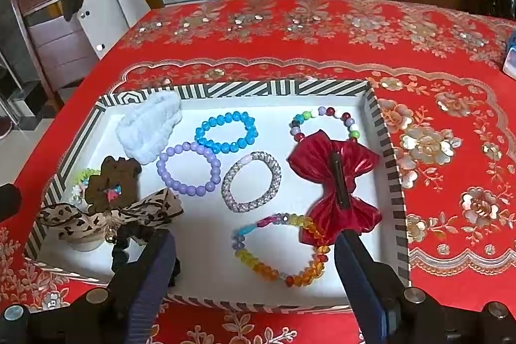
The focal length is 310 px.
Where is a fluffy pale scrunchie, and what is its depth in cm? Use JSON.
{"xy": [144, 130], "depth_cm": 29.4}
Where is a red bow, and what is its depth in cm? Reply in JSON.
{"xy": [311, 157], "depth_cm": 27.1}
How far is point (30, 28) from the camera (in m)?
0.776
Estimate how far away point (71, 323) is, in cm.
6.1
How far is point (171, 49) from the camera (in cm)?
47.7
